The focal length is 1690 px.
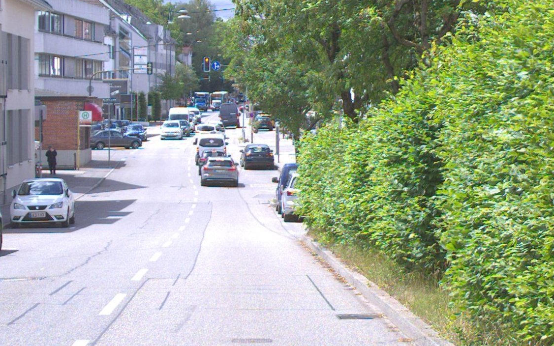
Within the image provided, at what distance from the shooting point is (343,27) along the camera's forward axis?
97.4ft

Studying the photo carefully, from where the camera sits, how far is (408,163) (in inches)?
761

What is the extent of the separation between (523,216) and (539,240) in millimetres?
496

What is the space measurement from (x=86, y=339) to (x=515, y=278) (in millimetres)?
5678

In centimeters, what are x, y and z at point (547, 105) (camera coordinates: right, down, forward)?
(153, -38, 950)

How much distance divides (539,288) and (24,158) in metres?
56.9

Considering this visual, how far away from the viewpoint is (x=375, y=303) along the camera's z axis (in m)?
19.8

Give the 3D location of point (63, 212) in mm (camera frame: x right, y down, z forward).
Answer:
(-6105, 1109, 48206)

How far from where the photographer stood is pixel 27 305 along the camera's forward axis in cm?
1921

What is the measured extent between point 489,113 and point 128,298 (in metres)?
9.62

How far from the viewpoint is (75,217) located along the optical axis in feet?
159

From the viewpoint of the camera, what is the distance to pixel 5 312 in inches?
725

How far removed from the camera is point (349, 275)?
25.4 meters

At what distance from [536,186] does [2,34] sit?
50.1m

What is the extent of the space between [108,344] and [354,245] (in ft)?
48.9

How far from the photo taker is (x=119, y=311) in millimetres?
18677

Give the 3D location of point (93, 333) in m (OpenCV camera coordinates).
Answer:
(-1.77, 1.54, 16.21)

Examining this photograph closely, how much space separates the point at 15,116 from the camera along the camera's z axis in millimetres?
62287
